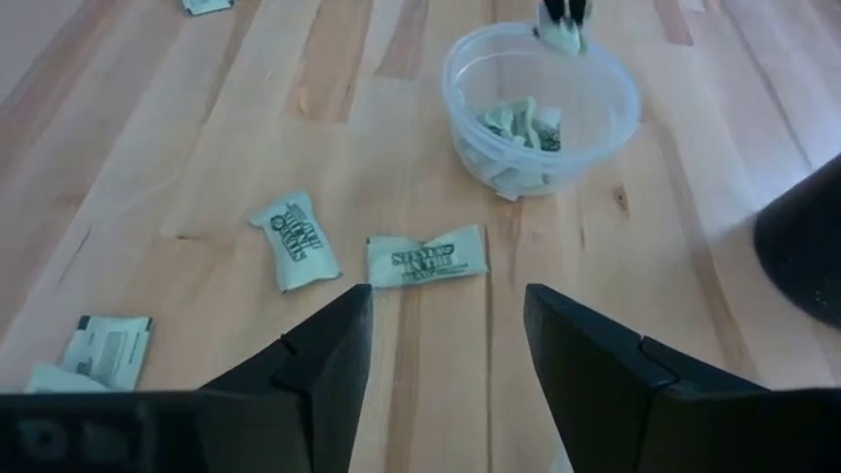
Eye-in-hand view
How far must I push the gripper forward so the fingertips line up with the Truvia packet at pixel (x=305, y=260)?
9.9 centimetres

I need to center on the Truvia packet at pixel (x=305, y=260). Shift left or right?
left

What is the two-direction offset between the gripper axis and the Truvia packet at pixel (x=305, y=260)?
left by 6.7 centimetres; down by 3.1 centimetres

